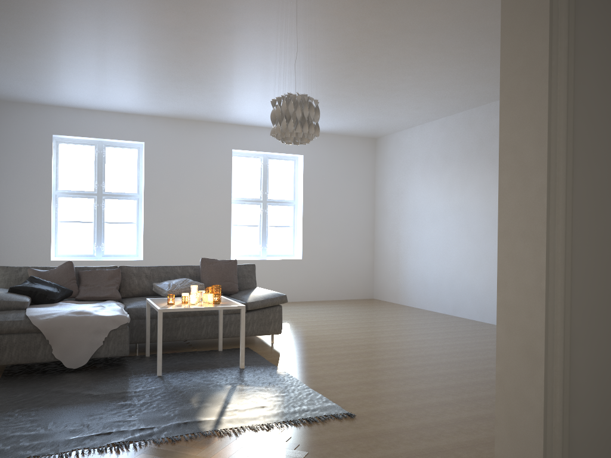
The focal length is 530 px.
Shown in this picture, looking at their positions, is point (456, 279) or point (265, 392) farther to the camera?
point (456, 279)

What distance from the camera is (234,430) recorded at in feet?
9.32

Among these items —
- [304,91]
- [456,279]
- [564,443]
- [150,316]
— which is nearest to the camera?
[564,443]

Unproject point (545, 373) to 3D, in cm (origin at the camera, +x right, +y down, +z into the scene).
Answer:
(52, 30, 115)

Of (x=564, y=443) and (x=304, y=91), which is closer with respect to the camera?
(x=564, y=443)

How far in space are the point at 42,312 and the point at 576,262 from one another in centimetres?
394

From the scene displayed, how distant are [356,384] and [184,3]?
3.08 m

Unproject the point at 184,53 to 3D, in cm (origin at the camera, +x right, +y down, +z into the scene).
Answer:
(-115, -175, 503)

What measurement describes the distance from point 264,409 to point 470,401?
135cm

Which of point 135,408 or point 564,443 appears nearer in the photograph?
point 564,443

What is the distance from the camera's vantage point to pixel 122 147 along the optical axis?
25.5 ft

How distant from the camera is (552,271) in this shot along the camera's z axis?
3.79 feet

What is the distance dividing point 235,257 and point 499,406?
734 cm

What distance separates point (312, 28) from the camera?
4.39 metres

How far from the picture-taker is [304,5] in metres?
3.95

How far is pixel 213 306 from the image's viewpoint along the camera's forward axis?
4.11 m

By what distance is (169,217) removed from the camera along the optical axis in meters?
7.82

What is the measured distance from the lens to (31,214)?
709 cm

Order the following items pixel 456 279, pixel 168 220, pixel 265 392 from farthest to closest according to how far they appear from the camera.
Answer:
pixel 168 220 → pixel 456 279 → pixel 265 392

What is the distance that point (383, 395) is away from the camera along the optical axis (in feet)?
11.6

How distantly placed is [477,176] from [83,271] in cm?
487

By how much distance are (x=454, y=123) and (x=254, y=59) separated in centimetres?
334

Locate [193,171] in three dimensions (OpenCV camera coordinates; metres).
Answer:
(-1.69, -0.99, 7.95)
